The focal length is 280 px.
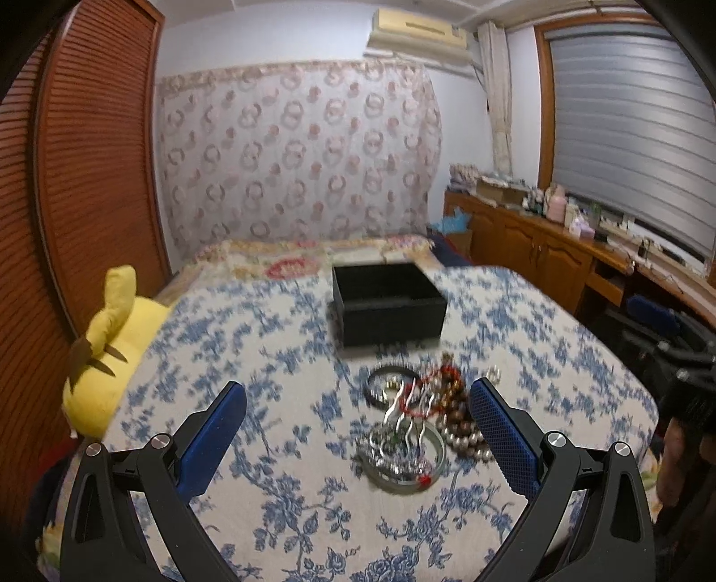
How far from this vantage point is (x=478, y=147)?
2085 mm

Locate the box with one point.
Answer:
(387, 305)

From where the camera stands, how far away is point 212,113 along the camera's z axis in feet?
4.930

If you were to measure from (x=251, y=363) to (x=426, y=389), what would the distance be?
7.82 inches

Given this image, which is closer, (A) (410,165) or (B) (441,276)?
(B) (441,276)

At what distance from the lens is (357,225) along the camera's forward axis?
224.1cm

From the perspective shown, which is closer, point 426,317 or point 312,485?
point 312,485

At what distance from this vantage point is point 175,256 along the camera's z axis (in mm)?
1961

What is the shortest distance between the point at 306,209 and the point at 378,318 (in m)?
1.981

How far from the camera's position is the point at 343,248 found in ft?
4.767

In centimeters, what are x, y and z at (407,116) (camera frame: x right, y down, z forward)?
(40.9, -153.2, 183.7)

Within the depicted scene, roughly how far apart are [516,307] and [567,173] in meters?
1.823

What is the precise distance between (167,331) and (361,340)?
0.293 metres

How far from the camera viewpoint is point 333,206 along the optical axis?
2122 mm

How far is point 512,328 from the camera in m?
0.366

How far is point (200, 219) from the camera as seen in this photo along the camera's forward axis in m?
1.890

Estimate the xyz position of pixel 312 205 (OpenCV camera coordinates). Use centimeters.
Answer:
(-35.9, -79.0, 207.9)
